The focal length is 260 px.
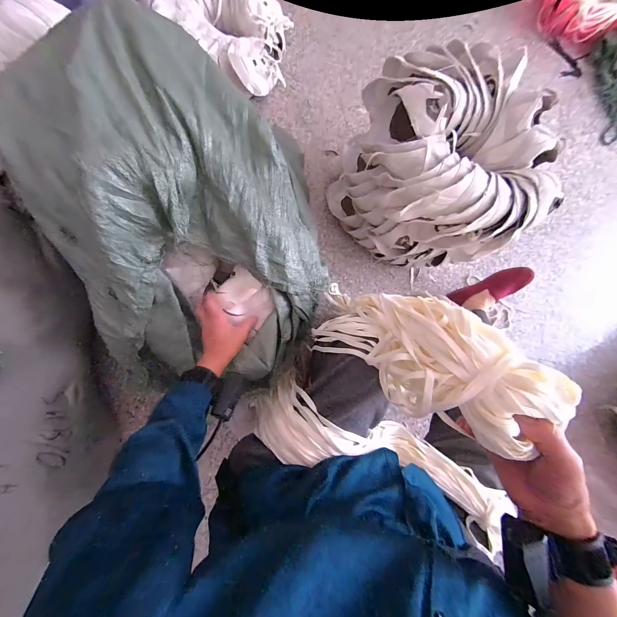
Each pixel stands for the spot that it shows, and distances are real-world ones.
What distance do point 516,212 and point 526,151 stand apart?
132 mm

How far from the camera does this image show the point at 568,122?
104.6 centimetres

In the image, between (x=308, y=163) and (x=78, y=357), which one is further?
(x=308, y=163)

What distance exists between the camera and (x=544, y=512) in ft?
0.81

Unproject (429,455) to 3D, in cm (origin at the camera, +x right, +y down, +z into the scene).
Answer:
(21.9, 26.8, 47.1)

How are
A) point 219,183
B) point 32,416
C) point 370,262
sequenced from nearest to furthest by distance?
point 219,183
point 32,416
point 370,262

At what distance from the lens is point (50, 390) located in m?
0.57

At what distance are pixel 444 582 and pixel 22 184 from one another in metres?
0.71

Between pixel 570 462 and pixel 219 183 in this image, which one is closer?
pixel 570 462

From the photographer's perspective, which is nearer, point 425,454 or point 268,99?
point 425,454

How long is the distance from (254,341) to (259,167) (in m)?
0.33

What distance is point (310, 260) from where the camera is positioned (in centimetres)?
52.6

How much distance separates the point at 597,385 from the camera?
0.91 m

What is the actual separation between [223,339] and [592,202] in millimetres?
1435

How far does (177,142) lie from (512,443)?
1.886 feet

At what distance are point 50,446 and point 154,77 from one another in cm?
73.0

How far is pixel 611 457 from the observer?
963 millimetres

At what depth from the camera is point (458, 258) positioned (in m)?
0.67

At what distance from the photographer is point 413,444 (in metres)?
0.49

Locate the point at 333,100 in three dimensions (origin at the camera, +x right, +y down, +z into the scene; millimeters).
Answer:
(98, -806, 1004)

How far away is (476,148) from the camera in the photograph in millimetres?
585

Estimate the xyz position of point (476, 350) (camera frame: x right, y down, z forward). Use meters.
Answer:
(0.164, 0.041, 0.254)

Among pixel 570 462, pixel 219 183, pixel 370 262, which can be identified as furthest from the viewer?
pixel 370 262
